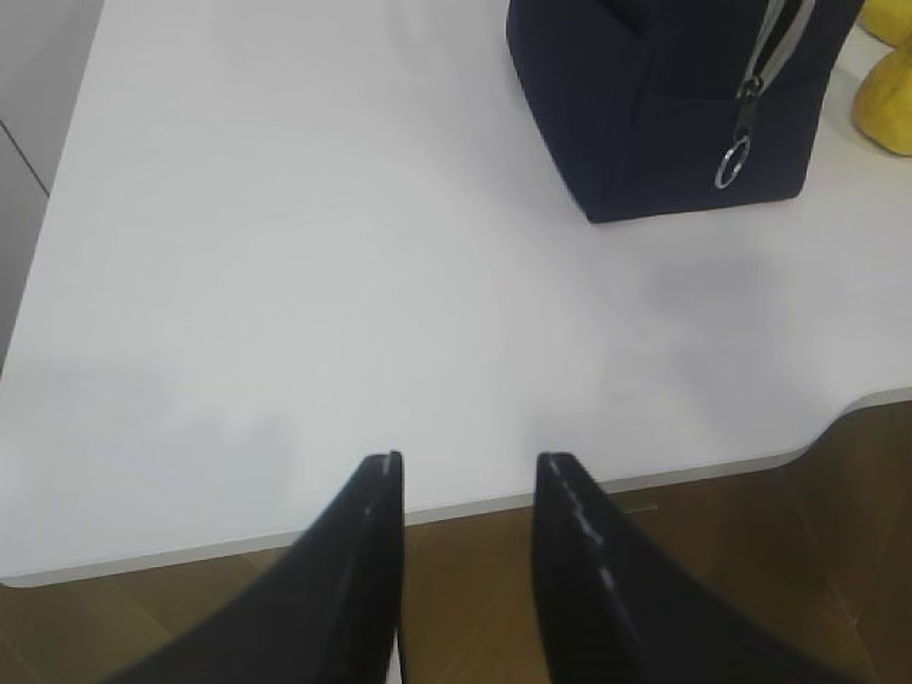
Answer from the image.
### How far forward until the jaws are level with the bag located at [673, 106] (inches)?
Roughly 11.4 in ahead of the tips.

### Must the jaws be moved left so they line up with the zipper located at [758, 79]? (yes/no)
no

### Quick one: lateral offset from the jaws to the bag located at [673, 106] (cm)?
Just about 11.1 cm to the right.

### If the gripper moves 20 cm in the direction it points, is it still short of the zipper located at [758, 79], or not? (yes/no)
yes

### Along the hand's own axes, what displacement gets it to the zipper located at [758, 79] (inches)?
The gripper should go 6.1 in to the right, 2.2 in up and 11.4 in forward.

